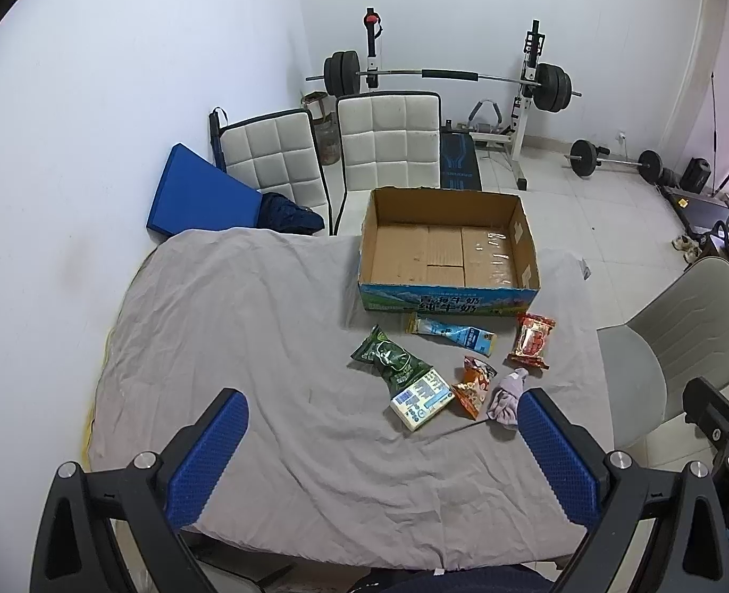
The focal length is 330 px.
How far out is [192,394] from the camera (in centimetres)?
56.1

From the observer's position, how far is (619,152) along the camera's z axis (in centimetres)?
185.3

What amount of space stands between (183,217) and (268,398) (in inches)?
24.88

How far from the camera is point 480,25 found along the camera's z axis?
54.26 inches

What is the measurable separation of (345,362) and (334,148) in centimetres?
187.9

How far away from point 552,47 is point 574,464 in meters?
2.385

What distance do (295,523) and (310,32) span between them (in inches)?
92.10

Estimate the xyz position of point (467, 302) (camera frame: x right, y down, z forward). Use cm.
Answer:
(18.1, 1.1, 55.7)

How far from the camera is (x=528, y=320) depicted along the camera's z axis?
1.823 ft

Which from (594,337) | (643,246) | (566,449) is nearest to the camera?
(566,449)

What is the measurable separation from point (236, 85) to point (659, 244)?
255.5 cm

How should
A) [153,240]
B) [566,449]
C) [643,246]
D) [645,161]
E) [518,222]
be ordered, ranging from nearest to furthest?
[566,449], [518,222], [153,240], [643,246], [645,161]

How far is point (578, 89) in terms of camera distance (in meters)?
1.558

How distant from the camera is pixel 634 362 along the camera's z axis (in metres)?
0.736

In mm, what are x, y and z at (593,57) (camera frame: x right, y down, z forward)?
(1498, -1599, 1318)

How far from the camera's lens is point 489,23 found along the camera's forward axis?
1.357 m

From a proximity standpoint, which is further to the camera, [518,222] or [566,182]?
[566,182]

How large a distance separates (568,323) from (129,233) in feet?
3.523

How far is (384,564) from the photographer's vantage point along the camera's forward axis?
377mm

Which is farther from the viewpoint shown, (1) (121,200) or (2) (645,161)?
(2) (645,161)

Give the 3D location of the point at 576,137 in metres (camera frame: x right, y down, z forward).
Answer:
(1.603, -1.218, 1.889)

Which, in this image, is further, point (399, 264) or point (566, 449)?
point (399, 264)

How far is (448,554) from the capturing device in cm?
37.3
